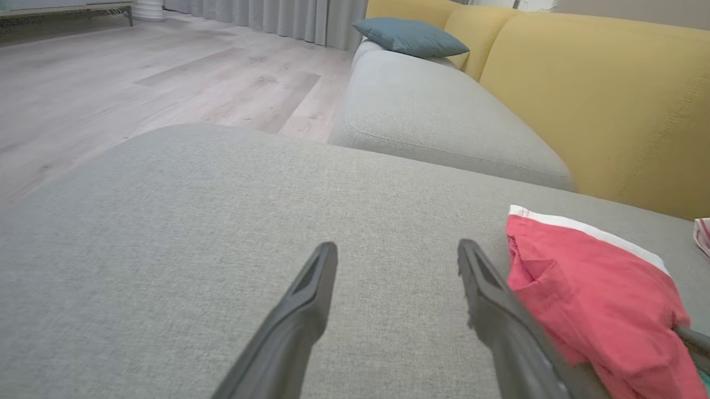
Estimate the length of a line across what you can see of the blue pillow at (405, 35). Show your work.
Physical size: about 64.8 cm
Opposite edges: (354, 23), (469, 51)
Apparent size = sqrt((469 - 354)^2 + (51 - 23)^2) = 118 px
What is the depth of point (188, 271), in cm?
20.6
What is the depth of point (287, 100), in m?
1.621
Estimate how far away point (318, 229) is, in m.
0.265
